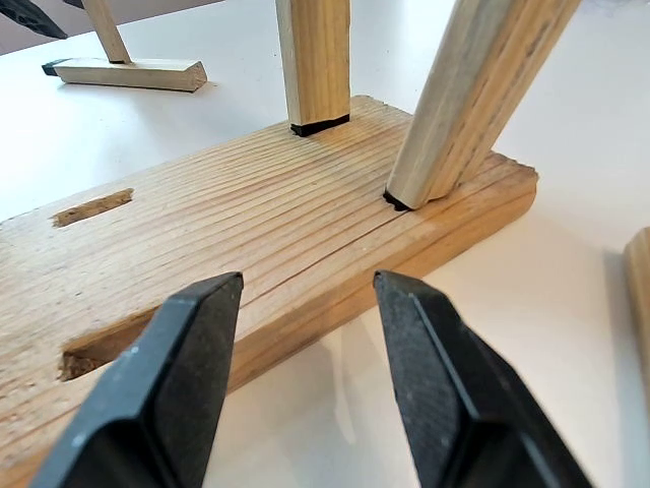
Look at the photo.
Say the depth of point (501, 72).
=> 9.0 cm
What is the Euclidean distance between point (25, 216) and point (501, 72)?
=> 21.3 cm
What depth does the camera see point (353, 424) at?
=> 10.3 cm
